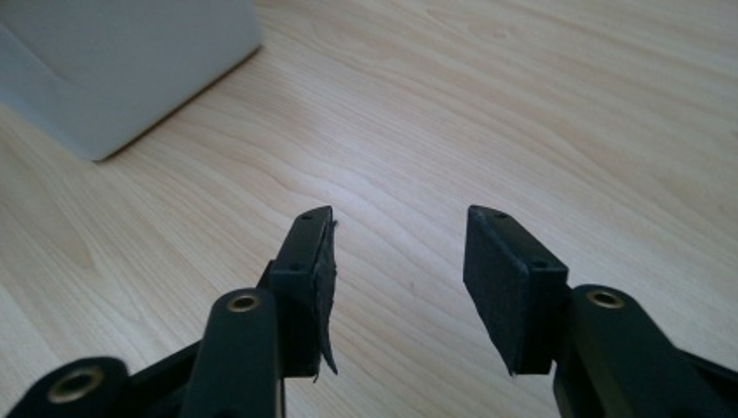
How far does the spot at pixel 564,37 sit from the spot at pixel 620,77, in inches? 2.0 inches
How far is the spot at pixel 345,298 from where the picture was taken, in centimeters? 19.6 centimeters
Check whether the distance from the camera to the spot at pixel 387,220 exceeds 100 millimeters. yes
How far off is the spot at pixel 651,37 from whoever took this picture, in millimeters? 264 millimeters
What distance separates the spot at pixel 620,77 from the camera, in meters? 0.249 meters
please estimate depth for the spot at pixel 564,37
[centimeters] 27.2 centimeters
